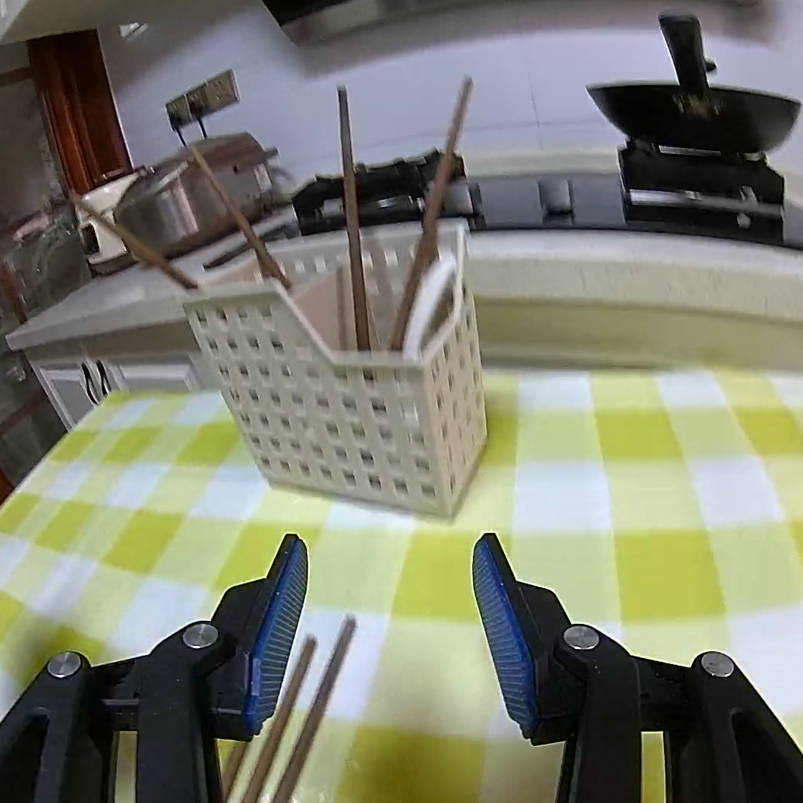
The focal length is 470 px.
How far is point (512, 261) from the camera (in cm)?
34.1
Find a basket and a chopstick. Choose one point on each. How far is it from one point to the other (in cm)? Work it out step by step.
Basket: pixel (382, 427), depth: about 23.7 cm
Chopstick: pixel (424, 253), depth: about 24.0 cm
Difference in the image plane: about 9.7 cm
Depth difference = 24.0 - 23.7 = 0.3 cm
Total distance = sqrt(difference in the image plane^2 + depth difference^2) = sqrt(9.7^2 + 0.3^2) = 9.7 cm
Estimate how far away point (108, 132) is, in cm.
102.2
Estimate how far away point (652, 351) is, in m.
0.347
